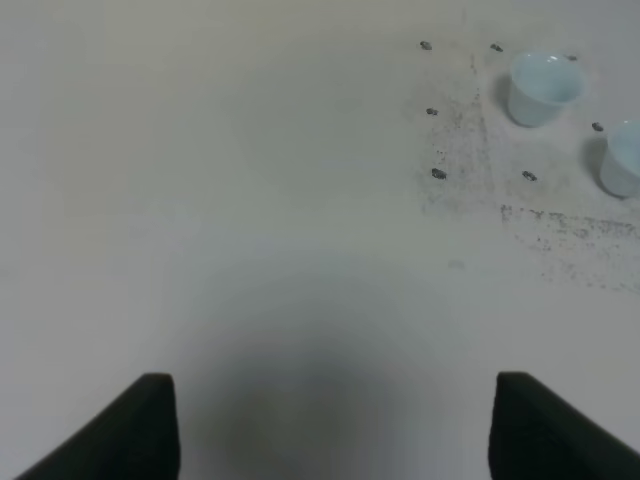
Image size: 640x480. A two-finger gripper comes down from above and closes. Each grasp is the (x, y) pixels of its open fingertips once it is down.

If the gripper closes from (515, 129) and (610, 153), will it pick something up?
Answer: No

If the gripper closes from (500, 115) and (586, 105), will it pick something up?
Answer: Yes

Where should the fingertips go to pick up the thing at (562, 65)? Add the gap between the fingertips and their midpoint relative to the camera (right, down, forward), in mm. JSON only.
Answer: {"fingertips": [[490, 78], [580, 121]], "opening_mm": 87, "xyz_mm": [196, -108, 451]}

